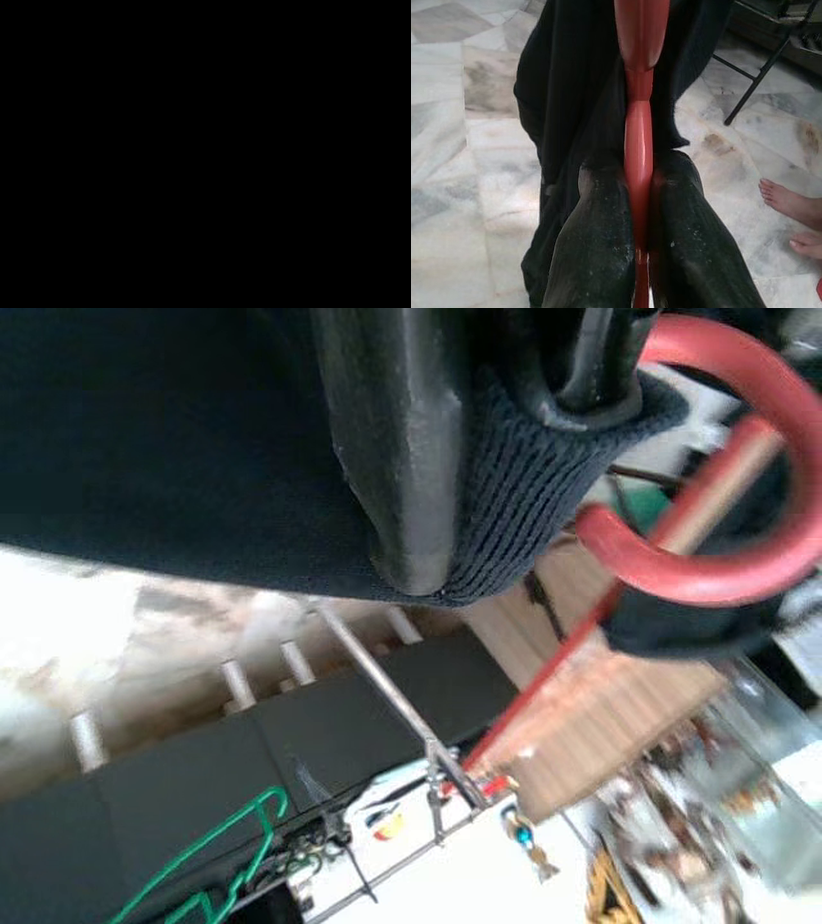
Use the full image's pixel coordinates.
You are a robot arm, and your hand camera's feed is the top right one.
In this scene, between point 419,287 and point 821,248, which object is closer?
point 419,287

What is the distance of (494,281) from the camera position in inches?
28.19

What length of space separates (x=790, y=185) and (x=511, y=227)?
926 millimetres

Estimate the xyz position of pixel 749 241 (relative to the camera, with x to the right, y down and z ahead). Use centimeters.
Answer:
(40.6, 26.7, 90.2)

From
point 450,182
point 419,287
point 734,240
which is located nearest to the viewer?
point 734,240

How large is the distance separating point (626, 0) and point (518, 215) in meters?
0.818

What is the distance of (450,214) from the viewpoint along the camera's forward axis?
2.570ft

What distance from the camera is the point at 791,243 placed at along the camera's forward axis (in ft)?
2.882

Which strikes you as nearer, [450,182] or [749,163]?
[450,182]

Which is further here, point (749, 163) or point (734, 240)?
point (749, 163)

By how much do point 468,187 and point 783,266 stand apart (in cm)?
95.3

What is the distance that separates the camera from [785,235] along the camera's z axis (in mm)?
936

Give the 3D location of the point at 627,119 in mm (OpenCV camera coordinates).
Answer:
(3, -10, 88)

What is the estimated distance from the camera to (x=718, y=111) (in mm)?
1163

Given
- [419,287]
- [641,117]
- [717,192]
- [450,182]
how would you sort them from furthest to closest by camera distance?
1. [717,192]
2. [450,182]
3. [419,287]
4. [641,117]

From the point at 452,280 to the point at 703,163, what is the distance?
0.813 metres

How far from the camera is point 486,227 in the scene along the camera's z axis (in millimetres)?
781

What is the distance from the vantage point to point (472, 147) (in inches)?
35.35

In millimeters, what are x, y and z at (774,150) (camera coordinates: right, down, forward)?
(590, -14, 1104)

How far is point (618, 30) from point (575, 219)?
1.99 inches

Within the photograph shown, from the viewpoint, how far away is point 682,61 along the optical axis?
0.294 ft

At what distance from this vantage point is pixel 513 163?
2.925ft

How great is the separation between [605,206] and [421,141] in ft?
3.314
